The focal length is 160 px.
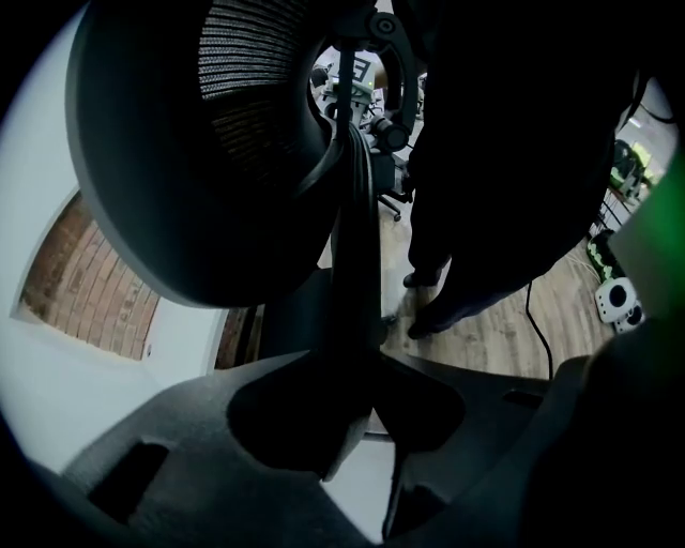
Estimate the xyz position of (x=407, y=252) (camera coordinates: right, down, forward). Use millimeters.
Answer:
(508, -158, 1236)

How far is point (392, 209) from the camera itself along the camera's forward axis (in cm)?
152.5

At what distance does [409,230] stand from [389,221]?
0.222m

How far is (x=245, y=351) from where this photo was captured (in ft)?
3.741

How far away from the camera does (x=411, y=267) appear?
116.3 centimetres

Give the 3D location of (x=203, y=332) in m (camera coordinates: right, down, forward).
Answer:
(-0.443, 0.192, 0.398)

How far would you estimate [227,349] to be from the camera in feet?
3.272

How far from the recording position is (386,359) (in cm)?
8.0

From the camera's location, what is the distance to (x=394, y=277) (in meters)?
1.155

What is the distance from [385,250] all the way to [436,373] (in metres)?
1.289

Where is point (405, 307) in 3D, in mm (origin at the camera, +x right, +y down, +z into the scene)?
(410, 242, 1027)

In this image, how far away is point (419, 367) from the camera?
6.3 centimetres

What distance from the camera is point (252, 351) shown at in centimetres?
113.7

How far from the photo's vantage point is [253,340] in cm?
118.4
